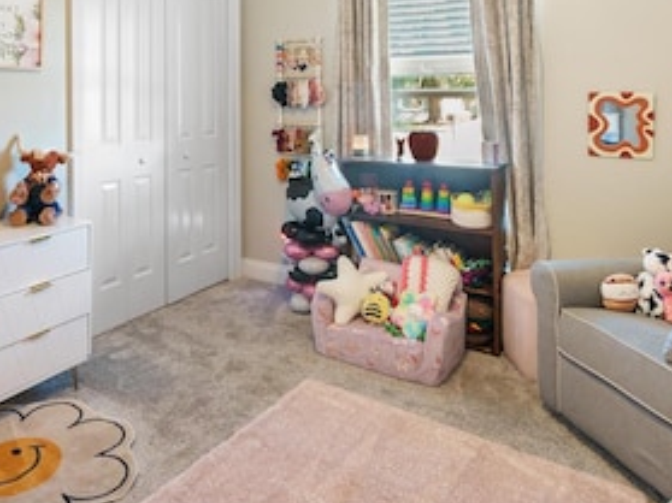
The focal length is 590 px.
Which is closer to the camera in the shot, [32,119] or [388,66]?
[32,119]

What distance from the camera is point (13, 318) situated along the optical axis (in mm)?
2074

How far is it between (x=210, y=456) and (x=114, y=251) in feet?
4.82

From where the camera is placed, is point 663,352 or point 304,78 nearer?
point 663,352

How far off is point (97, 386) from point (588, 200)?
2.46m

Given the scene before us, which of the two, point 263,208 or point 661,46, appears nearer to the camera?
point 661,46

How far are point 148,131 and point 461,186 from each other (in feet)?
5.71

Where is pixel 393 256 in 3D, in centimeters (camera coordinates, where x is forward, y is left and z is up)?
(330, -28, 0)

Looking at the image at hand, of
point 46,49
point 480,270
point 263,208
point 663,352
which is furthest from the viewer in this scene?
point 263,208

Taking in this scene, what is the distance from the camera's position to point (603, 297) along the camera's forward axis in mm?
2384

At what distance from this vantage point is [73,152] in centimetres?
268

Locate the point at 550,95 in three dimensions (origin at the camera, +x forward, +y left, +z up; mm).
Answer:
(3056, -1028, 798)

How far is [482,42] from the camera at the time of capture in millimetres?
3054

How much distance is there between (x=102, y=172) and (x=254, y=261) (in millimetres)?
1353

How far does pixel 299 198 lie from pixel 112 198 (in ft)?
3.85

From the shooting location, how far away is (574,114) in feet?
9.94

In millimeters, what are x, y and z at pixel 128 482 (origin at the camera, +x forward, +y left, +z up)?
(1880, 673, -724)

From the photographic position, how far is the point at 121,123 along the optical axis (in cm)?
298

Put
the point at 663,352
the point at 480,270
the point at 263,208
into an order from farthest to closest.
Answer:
1. the point at 263,208
2. the point at 480,270
3. the point at 663,352

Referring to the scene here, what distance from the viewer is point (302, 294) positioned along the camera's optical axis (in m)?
3.46

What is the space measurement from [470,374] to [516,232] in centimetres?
78

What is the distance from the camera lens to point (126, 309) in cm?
319

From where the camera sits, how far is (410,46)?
130 inches
